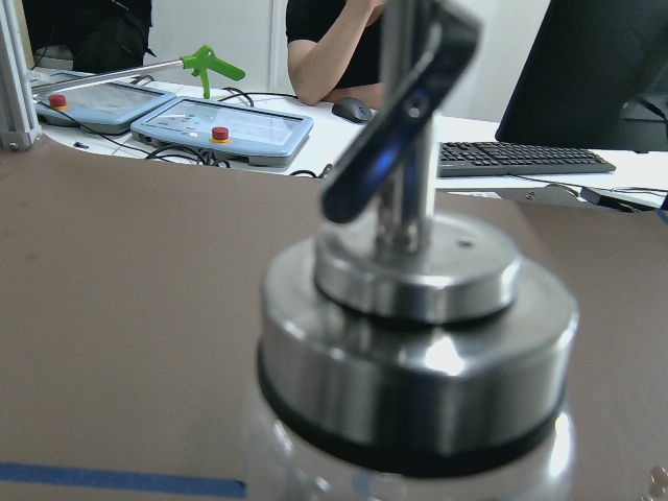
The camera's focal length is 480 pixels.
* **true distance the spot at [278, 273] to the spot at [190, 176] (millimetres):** 408
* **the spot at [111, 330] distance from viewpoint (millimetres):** 345
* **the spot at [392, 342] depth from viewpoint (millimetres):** 156
